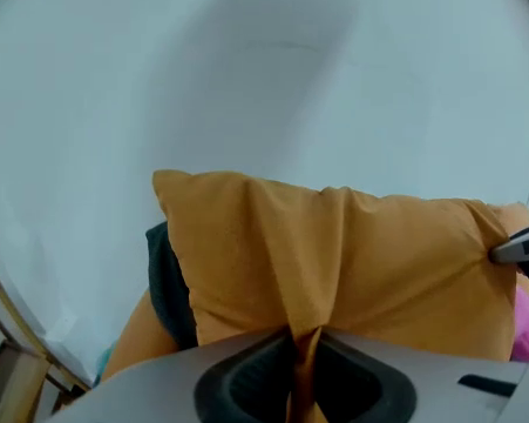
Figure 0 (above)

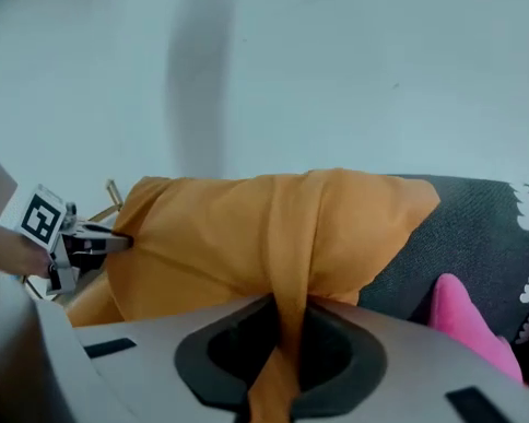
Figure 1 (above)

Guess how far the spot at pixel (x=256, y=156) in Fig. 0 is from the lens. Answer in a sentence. The spot at pixel (x=256, y=156) in Fig. 0 is at a depth of 309 mm.
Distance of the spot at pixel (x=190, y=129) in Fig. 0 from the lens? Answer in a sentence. Along the camera's viewing axis, the spot at pixel (x=190, y=129) in Fig. 0 is 287 mm out.
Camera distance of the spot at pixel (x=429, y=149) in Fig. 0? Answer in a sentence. Measured from the camera, the spot at pixel (x=429, y=149) in Fig. 0 is 322 mm away.
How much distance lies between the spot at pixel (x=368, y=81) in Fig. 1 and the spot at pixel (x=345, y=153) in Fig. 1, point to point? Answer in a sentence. The segment joining the spot at pixel (x=368, y=81) in Fig. 1 and the spot at pixel (x=345, y=153) in Fig. 1 has a length of 116 mm.
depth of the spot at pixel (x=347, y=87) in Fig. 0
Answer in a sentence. The estimated depth of the spot at pixel (x=347, y=87) in Fig. 0 from the camera is 282 mm.
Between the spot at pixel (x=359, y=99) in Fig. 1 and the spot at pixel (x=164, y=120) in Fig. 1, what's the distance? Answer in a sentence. The real-world distance between the spot at pixel (x=359, y=99) in Fig. 1 and the spot at pixel (x=164, y=120) in Fig. 1 is approximately 567 mm.
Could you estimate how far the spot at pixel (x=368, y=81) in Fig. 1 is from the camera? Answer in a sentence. The camera sees the spot at pixel (x=368, y=81) in Fig. 1 at a depth of 170 mm.
